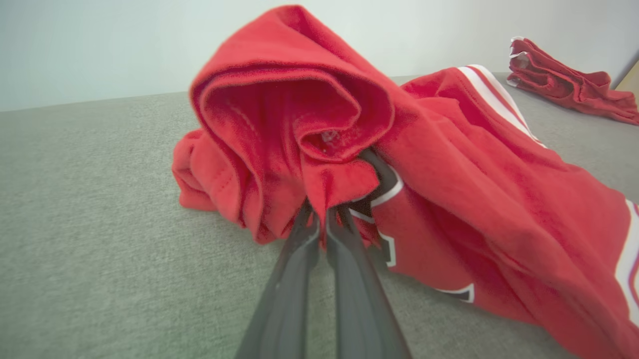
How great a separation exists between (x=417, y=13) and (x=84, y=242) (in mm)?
596

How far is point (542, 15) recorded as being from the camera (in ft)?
1.83

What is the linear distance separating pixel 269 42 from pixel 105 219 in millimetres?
133

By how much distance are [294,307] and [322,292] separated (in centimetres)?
6.0

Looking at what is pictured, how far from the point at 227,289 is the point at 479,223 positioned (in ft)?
0.36

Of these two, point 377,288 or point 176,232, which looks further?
point 176,232

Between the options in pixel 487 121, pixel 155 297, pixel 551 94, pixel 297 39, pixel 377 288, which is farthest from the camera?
pixel 551 94

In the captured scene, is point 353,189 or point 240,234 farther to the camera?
point 240,234

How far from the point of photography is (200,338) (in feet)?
0.32

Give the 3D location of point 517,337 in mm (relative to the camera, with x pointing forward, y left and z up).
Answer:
(113, -97, -73)

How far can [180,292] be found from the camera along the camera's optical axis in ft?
0.36

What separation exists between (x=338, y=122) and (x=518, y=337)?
0.443 ft

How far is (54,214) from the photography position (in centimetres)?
13.2

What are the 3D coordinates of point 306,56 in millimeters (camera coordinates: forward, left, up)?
(79, 4, 44)

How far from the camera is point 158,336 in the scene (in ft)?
0.32

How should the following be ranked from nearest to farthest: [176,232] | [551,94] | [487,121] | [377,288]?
[377,288], [176,232], [487,121], [551,94]

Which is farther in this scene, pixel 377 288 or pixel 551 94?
pixel 551 94

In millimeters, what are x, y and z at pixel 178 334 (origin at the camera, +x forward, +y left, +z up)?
(99, 59, -61)

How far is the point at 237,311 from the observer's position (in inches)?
4.22

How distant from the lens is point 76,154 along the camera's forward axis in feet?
0.56

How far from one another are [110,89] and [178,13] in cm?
16.1

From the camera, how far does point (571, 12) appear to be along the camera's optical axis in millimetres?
577

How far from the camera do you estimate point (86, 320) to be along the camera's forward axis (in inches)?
3.86
